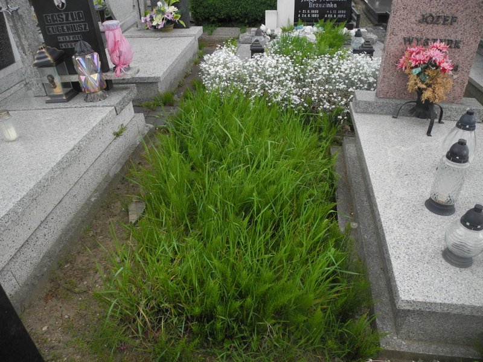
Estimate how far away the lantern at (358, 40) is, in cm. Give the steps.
Edge pixels: (361, 31), (353, 52)
Physical size ≈ 22.8 cm
Apparent size = sqrt((361 - 353)^2 + (52 - 31)^2) = 22 px
Focal length ≈ 390 px
Depth = focal length * physical size / apparent size = 390 * 22.8 / 22 = 404.2 cm
